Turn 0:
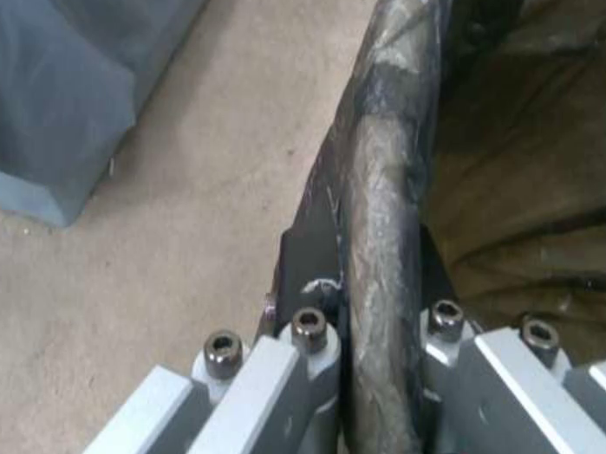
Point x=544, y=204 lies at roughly 22.0 cm from the camera.
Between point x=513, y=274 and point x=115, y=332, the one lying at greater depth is point x=115, y=332.
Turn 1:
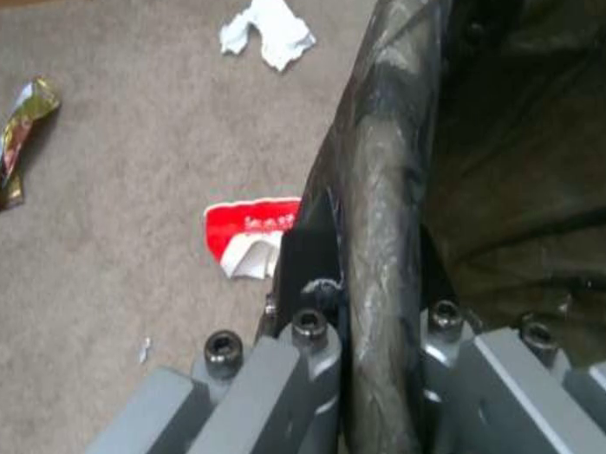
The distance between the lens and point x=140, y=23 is 80.4 cm.
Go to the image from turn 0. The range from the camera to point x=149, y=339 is 51.2 cm.
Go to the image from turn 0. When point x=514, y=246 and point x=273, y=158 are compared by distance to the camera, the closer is point x=514, y=246.
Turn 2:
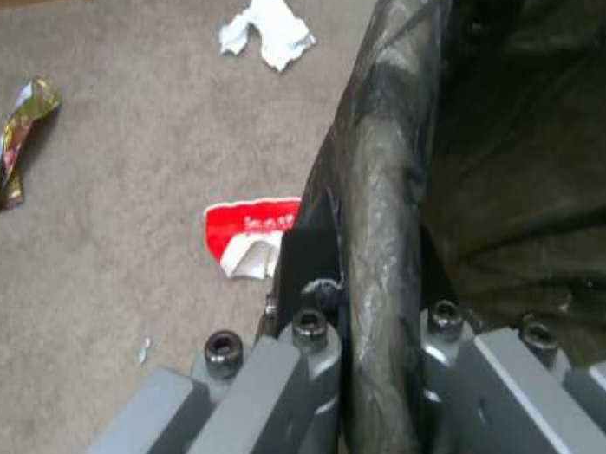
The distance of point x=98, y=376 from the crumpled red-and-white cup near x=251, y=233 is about 21.5 cm.
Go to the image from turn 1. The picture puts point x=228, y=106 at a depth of 70.0 cm.
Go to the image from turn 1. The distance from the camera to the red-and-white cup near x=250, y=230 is 53.3 cm.
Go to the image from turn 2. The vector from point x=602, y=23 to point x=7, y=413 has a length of 57.8 cm.
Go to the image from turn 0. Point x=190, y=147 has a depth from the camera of 66.2 cm.
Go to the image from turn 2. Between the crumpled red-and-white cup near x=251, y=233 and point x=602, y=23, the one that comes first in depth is point x=602, y=23.
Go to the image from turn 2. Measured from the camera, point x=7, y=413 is 46.4 cm away.
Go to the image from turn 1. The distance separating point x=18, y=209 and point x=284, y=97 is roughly 41.6 cm.
